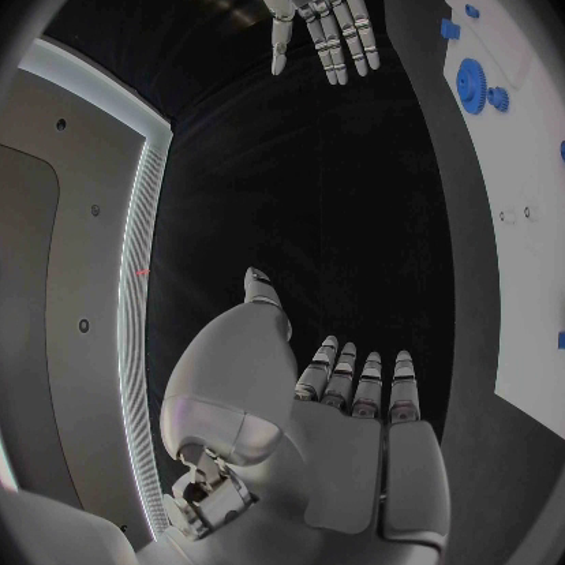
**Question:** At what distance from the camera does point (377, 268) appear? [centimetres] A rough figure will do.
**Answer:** 51 cm

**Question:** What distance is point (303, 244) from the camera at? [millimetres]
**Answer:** 630 mm

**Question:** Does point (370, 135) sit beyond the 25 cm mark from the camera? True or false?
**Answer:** true

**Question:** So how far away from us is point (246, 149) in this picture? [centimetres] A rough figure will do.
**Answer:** 83 cm

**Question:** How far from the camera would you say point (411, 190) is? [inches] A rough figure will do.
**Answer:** 19 in

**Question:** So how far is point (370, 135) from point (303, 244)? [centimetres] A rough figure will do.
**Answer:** 42 cm

